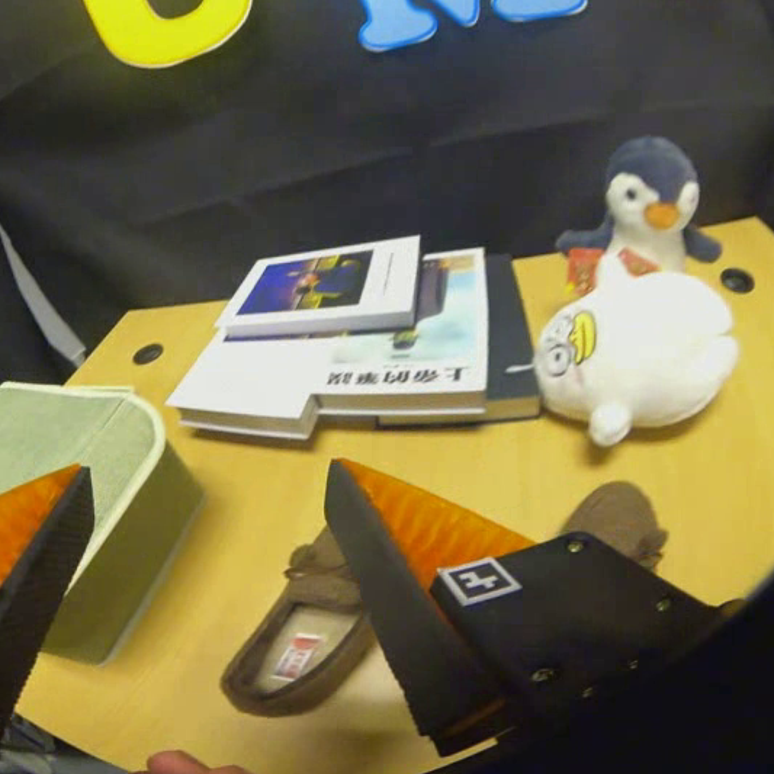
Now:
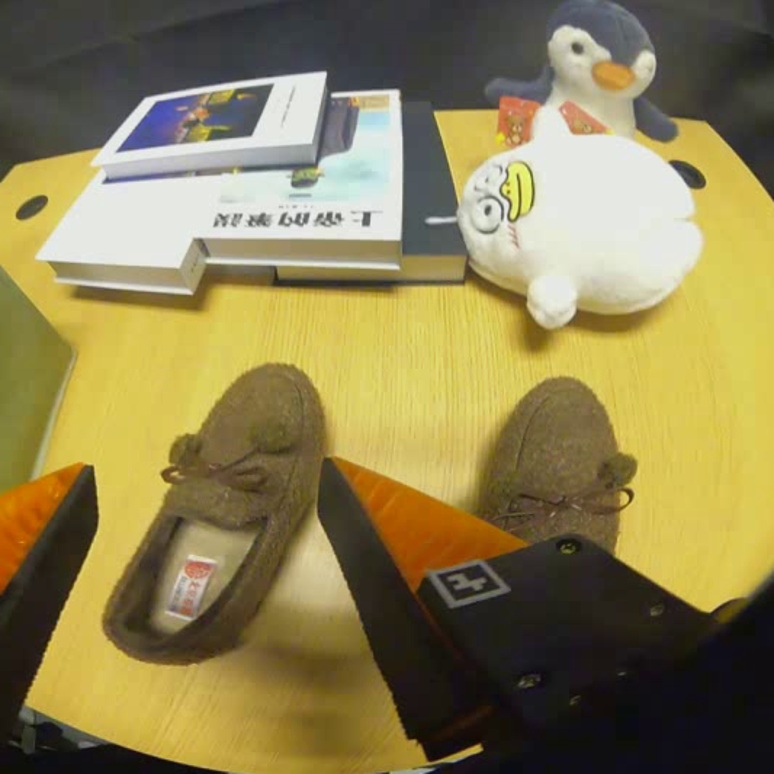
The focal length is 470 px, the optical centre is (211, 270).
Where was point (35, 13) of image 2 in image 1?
[151, 168]
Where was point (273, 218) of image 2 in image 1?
[379, 376]
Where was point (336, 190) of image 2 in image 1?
[431, 351]
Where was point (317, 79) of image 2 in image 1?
[411, 243]
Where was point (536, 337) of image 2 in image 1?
[597, 454]
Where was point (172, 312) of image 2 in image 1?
[286, 452]
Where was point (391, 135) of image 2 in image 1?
[476, 295]
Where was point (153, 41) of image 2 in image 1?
[261, 200]
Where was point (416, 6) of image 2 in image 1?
[491, 156]
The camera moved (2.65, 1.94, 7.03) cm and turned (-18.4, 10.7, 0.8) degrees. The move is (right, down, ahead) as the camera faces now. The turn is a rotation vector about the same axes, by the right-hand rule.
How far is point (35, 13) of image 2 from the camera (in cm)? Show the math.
Match in image 1: (151, 168)
Lens distortion: too large to triangulate
Estimated depth ~ 56.8 cm
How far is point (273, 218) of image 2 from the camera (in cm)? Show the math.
Match in image 1: (379, 376)
Lens distortion: too large to triangulate
Estimated depth ~ 35.9 cm
